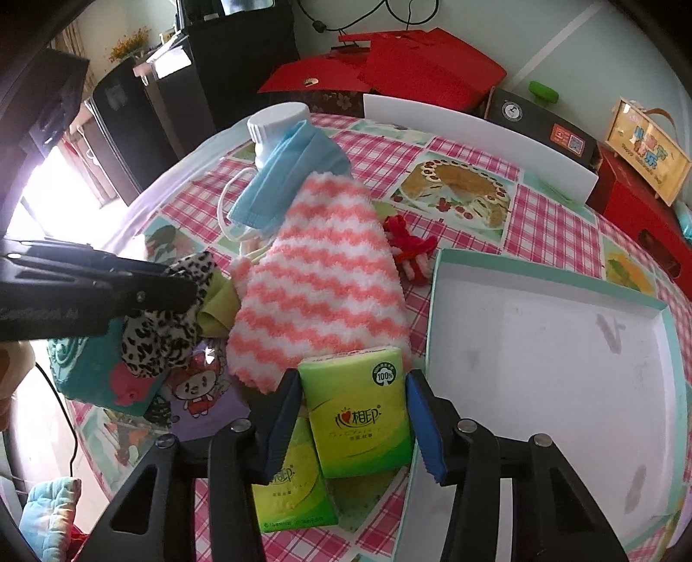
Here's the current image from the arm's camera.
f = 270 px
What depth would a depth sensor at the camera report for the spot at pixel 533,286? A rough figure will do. Approximately 173 mm
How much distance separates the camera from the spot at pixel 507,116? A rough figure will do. Approximately 261 mm
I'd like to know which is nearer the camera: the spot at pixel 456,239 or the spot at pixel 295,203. The spot at pixel 295,203
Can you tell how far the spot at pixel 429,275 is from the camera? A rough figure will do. Approximately 181 mm
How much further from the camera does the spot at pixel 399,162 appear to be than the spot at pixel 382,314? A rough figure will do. Approximately 125 mm
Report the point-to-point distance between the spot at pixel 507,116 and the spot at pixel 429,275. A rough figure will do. Approximately 314 mm
